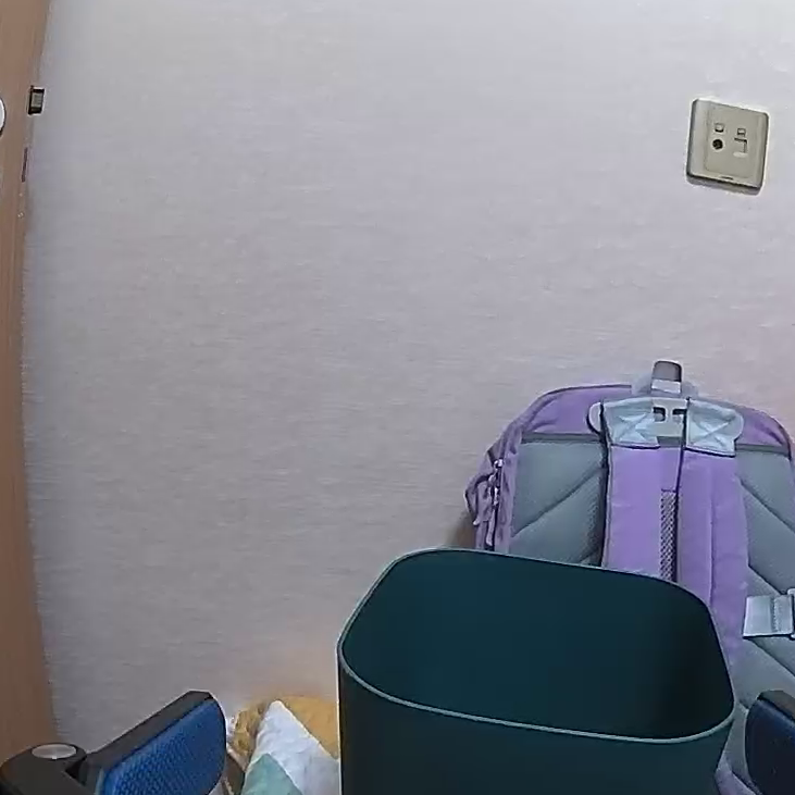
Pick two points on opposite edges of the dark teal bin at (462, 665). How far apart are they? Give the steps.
True span: about 19.9 cm
Edges: (340, 737), (723, 742)
Span in the image = sqrt((723 - 340)^2 + (742 - 737)^2) = 383 px
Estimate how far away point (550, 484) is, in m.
0.730
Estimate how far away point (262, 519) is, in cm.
82.9
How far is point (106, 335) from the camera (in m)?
0.748
